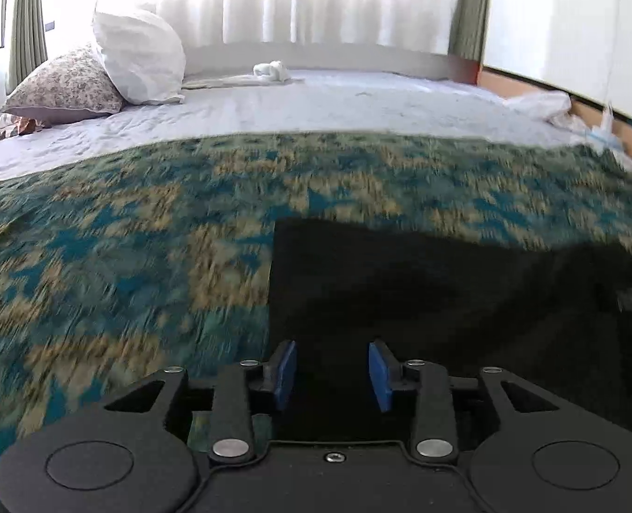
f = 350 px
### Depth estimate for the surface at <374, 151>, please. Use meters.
Approx. 0.501 metres.

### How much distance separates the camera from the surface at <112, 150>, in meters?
Approx. 0.515 metres.

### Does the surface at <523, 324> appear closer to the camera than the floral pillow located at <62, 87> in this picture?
Yes.

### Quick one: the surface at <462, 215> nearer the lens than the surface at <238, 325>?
No.

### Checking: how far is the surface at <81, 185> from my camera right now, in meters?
Approx. 0.395 metres.

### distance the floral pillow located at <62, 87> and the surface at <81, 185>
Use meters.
Approx. 0.667 metres.

